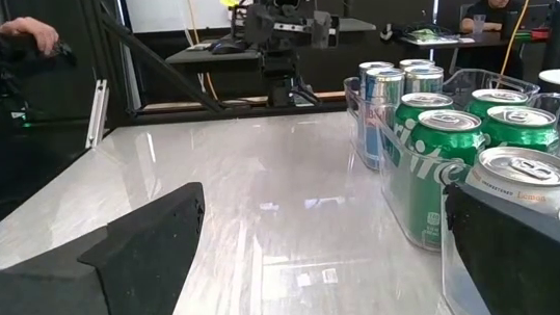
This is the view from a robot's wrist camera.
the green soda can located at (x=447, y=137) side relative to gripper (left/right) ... Right
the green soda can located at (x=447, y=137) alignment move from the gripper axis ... 4.9 inches to the right, 1.9 inches down
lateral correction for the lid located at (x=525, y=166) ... Right
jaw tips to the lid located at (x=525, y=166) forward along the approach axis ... 4.2 inches
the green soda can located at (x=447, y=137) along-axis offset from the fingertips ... 7.2 inches
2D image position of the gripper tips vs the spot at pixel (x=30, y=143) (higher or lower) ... Lower
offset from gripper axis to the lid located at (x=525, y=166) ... 5.7 inches to the right, 1.6 inches down
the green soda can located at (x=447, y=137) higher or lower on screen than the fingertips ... Higher
